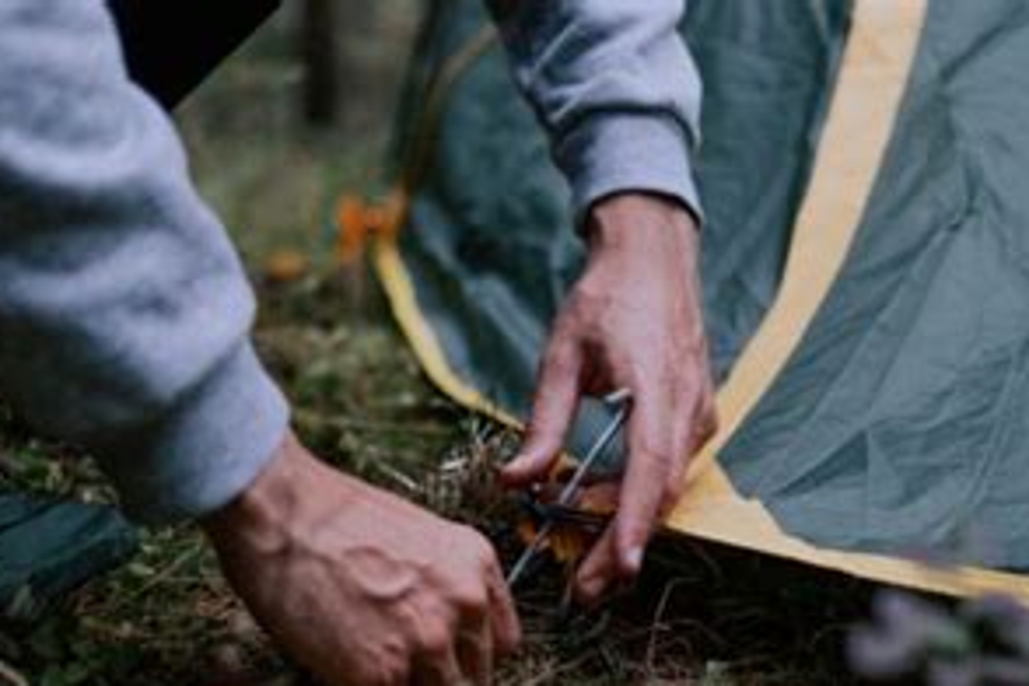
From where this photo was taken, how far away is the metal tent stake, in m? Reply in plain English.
Estimated at 1.39 m.
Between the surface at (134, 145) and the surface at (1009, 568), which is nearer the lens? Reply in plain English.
Should be the surface at (134, 145).
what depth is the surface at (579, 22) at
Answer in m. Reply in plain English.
1.45 m from the camera.
